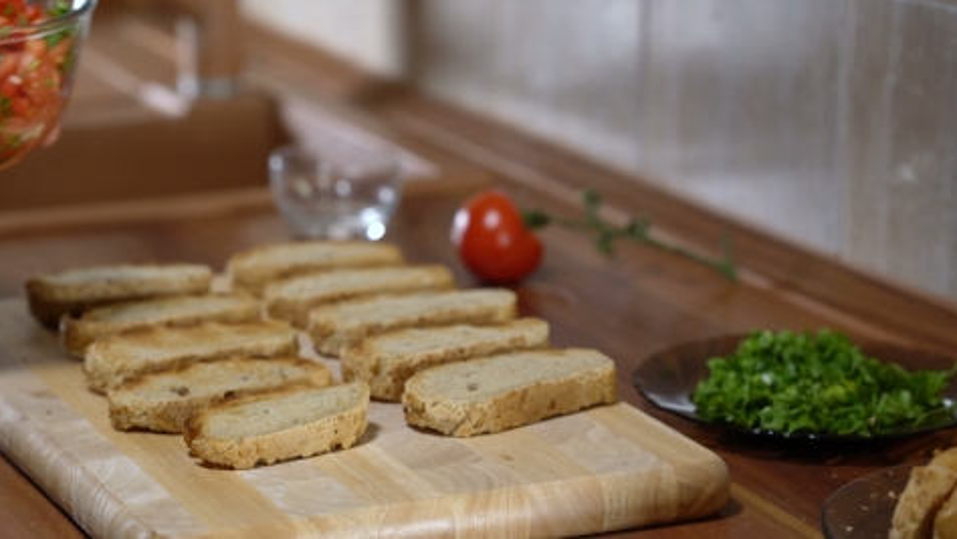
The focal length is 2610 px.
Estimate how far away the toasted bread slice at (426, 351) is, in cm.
138.2
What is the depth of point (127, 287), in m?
1.50
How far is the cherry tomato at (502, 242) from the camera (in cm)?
157.7
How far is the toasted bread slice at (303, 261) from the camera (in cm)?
157.1
